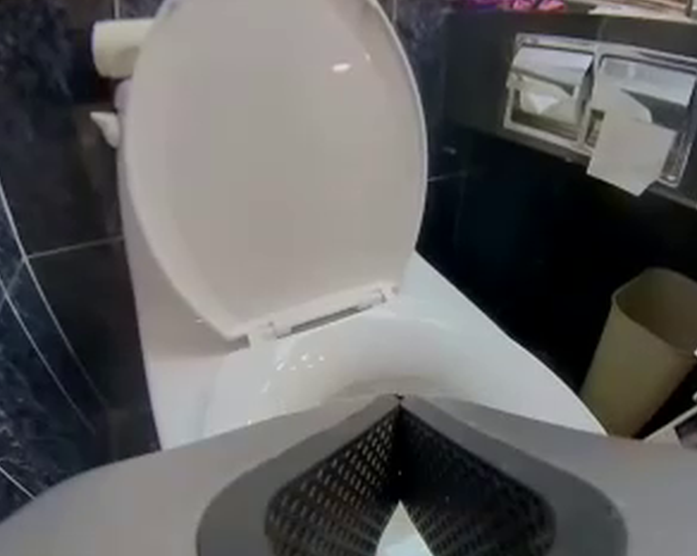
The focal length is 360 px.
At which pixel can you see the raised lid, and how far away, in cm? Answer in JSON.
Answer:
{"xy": [278, 137], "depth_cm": 38.0}

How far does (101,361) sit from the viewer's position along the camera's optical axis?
0.691 metres

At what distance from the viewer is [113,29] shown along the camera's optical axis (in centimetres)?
35.6

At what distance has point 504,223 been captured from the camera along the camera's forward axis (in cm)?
98.3

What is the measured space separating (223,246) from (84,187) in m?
0.324

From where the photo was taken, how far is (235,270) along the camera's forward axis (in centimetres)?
40.8

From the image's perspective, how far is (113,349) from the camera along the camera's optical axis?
0.689 metres

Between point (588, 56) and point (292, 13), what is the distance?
1.352ft

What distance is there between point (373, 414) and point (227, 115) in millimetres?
350

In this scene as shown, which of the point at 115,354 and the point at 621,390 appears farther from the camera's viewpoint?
the point at 115,354

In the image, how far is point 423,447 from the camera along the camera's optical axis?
99 mm

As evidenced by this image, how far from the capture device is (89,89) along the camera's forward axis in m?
0.434

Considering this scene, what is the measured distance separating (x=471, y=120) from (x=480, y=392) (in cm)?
51.5

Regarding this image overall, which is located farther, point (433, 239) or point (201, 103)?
point (433, 239)

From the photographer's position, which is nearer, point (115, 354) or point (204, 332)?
point (204, 332)

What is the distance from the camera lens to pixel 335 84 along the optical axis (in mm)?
382

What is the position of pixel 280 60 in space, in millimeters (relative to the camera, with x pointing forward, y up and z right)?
(350, 234, -80)

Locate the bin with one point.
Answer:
[664, 340]

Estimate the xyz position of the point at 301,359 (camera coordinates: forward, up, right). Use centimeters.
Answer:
(40.4, -9.0, -5.2)
